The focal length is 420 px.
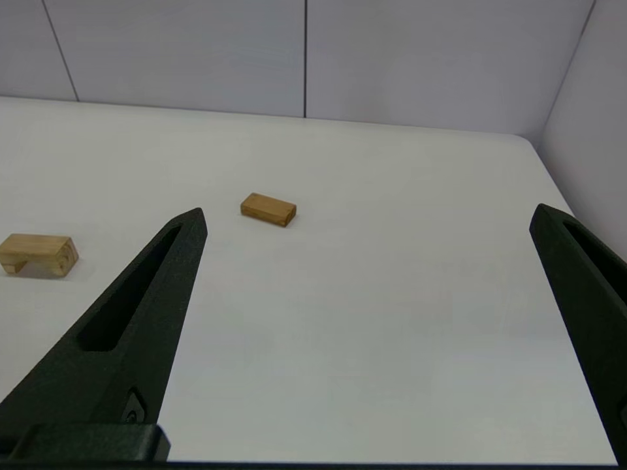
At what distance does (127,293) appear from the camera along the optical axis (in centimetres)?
9.1

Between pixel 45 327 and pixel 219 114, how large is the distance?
0.443 meters

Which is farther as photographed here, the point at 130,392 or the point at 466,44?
the point at 466,44

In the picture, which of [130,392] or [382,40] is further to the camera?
[382,40]

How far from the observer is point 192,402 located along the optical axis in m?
0.313

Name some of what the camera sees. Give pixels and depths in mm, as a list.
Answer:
- arched block [36,254]: 390 mm
- flat rectangular block [268,209]: 476 mm

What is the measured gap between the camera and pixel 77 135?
0.633 metres

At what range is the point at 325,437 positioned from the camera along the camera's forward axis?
29.4cm

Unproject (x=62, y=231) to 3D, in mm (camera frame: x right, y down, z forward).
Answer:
(-270, -4, 461)

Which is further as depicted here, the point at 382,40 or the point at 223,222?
the point at 382,40

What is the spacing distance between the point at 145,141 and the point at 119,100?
14.5 centimetres

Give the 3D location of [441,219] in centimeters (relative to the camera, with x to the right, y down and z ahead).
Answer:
(15.1, -1.8, 49.0)

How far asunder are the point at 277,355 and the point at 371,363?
77mm

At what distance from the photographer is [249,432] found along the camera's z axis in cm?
29.7

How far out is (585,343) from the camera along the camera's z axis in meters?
0.093

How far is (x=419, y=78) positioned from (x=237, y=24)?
0.904 ft

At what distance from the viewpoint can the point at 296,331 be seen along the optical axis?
36.3 centimetres

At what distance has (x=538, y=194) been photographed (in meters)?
0.536
